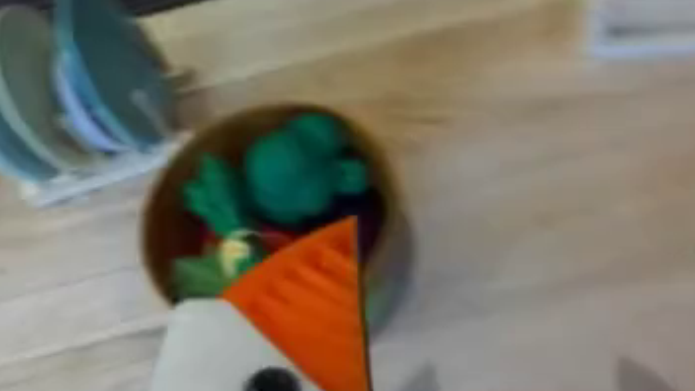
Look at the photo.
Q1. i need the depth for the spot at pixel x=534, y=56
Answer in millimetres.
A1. It's 508mm away.

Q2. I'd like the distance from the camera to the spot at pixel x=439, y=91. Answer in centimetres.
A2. Around 51.0cm.

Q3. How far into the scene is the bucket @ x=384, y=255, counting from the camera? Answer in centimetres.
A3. Somewhere near 36.3cm.

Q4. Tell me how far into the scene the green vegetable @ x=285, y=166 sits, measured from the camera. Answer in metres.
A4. Its depth is about 0.381m.

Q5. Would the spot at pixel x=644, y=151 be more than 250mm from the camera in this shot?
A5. yes

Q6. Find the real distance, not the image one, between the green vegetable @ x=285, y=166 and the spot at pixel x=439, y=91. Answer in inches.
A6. About 6.8in.

